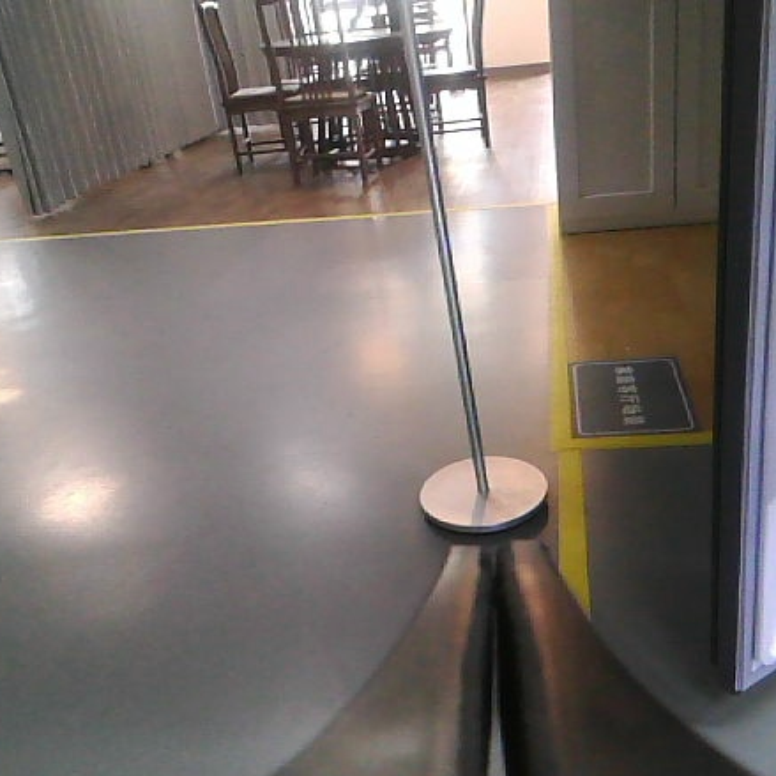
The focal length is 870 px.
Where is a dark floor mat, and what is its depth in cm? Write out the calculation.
Pixel: (633, 395)
Endpoints: (571, 400), (686, 394)
Span in pixels = sqrt((686 - 571)**2 + (400 - 394)**2) = 115 px
Real span ~ 29.4 cm
Depth = focal length * real span / span in pixels = 870 * 29.4 / 115 = 222.4 cm
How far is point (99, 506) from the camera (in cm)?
203.3
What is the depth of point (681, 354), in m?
2.455
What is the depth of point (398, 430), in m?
2.171
